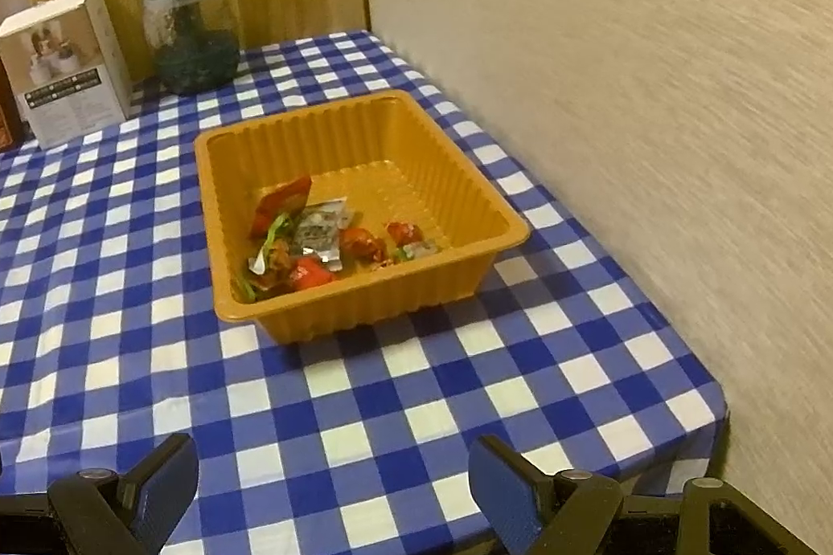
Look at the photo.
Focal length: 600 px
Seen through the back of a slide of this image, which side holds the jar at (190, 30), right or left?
right
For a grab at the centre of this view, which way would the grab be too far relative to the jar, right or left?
right
